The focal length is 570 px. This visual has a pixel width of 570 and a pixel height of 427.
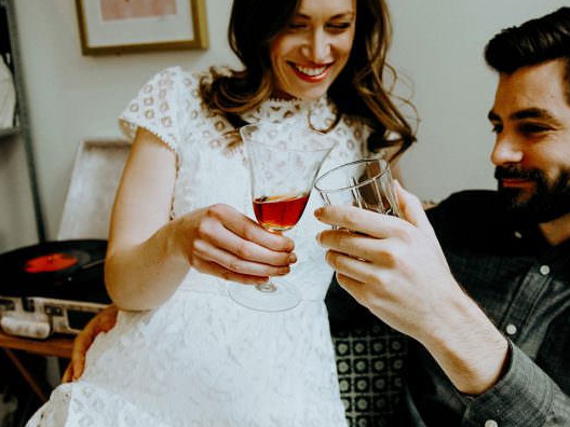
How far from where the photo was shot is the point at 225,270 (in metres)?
0.86

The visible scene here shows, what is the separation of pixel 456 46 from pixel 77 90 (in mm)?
1262

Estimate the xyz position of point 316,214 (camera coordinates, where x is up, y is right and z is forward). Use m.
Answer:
(0.00, 0.04, 0.73)

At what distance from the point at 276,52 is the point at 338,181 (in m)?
0.48

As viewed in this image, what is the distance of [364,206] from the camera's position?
0.76 metres

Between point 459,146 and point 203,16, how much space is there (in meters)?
0.85

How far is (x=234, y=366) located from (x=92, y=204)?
1.07 metres

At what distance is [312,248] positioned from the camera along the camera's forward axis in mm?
1278

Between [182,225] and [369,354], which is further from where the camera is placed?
[369,354]

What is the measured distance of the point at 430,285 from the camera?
2.45 ft

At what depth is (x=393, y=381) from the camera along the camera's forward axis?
1.28 metres

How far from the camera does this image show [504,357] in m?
0.85

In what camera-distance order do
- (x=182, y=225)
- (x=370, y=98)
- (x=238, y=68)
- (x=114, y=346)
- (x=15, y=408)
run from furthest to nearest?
1. (x=15, y=408)
2. (x=238, y=68)
3. (x=370, y=98)
4. (x=114, y=346)
5. (x=182, y=225)

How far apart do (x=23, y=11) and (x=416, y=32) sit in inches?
53.1

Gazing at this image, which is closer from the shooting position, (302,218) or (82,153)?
(302,218)

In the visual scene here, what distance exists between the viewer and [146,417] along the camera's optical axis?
3.36ft

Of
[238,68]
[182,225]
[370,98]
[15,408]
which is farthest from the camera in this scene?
[15,408]

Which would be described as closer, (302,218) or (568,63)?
(568,63)

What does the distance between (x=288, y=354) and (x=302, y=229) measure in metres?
0.29

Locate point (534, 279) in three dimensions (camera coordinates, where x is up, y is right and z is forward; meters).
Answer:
(-0.13, 0.49, 1.11)

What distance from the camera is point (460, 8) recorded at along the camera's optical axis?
4.79 feet

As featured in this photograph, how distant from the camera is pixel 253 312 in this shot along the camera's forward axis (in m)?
1.16

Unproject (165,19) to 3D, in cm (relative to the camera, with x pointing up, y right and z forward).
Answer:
(60, -37, 173)
